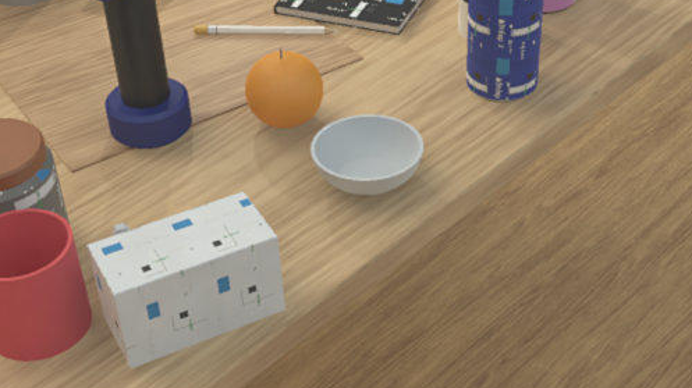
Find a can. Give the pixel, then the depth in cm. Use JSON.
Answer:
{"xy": [504, 25], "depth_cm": 101.6}

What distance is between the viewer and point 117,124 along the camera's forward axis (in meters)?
1.021

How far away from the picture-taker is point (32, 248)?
867 mm

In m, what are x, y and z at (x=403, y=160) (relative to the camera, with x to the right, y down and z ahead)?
(0.048, -0.028, 0.991)

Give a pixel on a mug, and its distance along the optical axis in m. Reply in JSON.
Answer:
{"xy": [22, 303], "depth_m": 0.800}

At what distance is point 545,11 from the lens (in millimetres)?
1187

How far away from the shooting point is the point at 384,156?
3.290 ft

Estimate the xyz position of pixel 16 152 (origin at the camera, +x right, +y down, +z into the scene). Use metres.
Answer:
(-0.245, -0.031, 0.861)

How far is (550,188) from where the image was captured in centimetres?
239.2

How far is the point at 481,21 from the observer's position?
40.35 inches

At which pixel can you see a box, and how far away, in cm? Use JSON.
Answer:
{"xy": [188, 278], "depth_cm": 80.3}

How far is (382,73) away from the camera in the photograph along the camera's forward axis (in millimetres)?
1119

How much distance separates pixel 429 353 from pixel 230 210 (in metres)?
1.244

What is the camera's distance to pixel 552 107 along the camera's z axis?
106.0 cm
